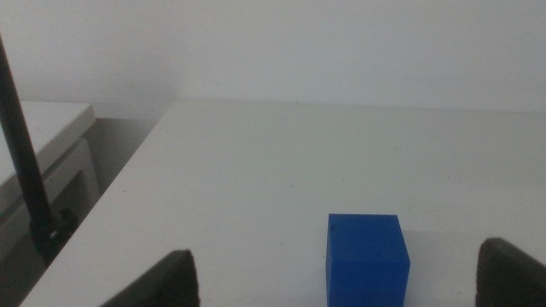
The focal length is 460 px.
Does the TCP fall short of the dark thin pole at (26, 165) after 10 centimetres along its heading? Yes.
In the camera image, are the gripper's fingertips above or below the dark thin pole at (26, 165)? Below.
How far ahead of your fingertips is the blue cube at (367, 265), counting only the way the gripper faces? Around 14.2 centimetres.
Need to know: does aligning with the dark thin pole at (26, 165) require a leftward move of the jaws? Yes.
